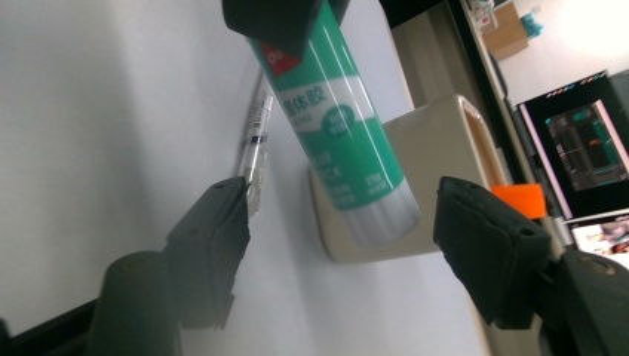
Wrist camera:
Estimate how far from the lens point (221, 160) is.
approximately 17.3 centimetres

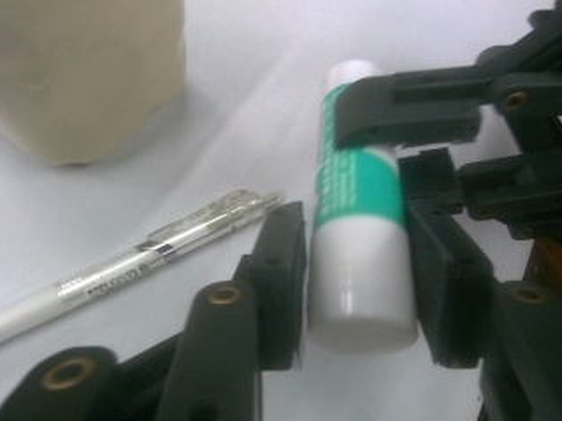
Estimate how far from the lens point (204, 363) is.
approximately 5.3 centimetres

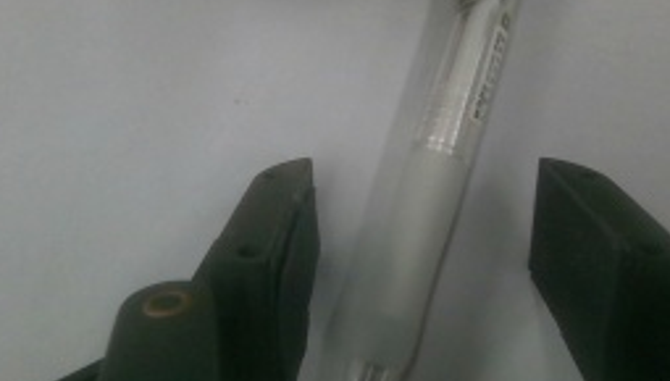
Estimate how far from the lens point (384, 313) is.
approximately 10.3 centimetres

